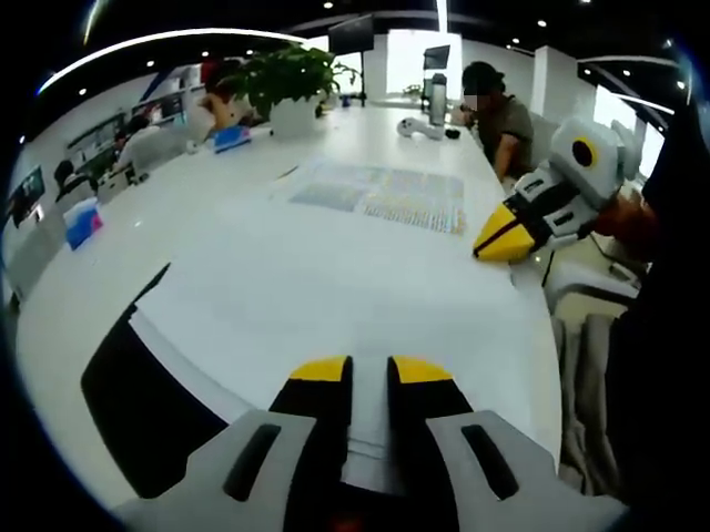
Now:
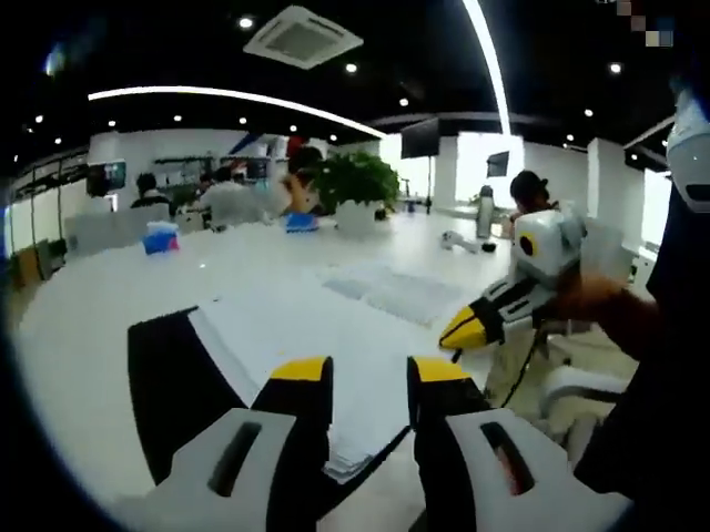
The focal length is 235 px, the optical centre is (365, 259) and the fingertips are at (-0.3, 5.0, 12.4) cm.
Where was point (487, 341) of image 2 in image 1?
[530, 252]
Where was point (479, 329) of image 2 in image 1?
[527, 241]
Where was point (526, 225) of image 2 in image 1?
[587, 133]
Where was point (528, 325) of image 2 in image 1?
[572, 241]
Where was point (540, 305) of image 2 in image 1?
[585, 222]
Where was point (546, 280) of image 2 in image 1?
[594, 198]
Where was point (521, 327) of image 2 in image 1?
[566, 242]
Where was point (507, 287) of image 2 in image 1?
[544, 187]
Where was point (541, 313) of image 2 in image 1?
[584, 230]
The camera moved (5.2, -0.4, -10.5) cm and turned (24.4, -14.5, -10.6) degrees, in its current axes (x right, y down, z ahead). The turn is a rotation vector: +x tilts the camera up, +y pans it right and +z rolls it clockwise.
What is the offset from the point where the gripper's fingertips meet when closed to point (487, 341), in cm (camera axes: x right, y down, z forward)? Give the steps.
Same point in image 1: (530, 252)
Lens distortion: too large to triangulate
Estimated depth ≈ 20.6 cm
Right of the camera ≈ 12.5 cm
Down from the camera ≈ 8.4 cm
Offset = (right, down, depth) − fingertips = (12.5, 8.4, 20.6) − (-0.3, 5.0, 12.4) = (12.8, 3.4, 8.2) cm
Between the fingers? no
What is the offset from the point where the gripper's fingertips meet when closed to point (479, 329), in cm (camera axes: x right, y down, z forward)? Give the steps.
Same point in image 1: (527, 241)
Lens distortion: too large to triangulate
Estimated depth ≈ 20.5 cm
Right of the camera ≈ 11.3 cm
Down from the camera ≈ 7.0 cm
Offset = (right, down, depth) − fingertips = (11.3, 7.0, 20.5) − (-0.3, 5.0, 12.4) = (11.6, 2.0, 8.1) cm
Between the fingers? no
